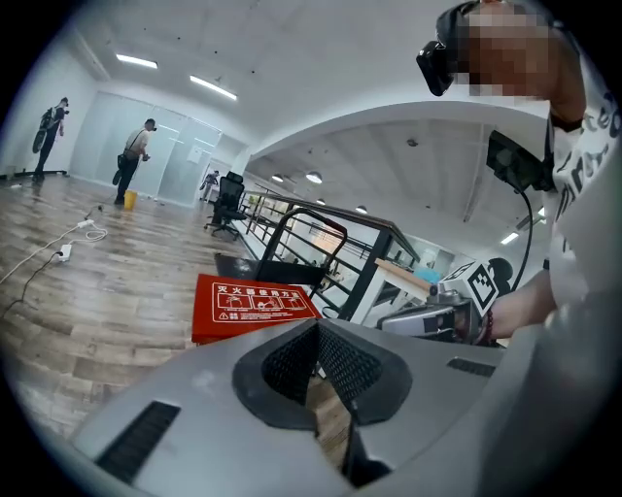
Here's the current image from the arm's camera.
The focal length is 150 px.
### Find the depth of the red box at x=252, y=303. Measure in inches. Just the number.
14.1

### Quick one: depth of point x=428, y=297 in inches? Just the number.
8.7

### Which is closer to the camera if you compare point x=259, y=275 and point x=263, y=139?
point x=259, y=275

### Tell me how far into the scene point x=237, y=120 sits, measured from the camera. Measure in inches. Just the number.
129.0

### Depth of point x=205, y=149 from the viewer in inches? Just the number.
122.5

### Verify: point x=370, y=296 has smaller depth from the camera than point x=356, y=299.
yes

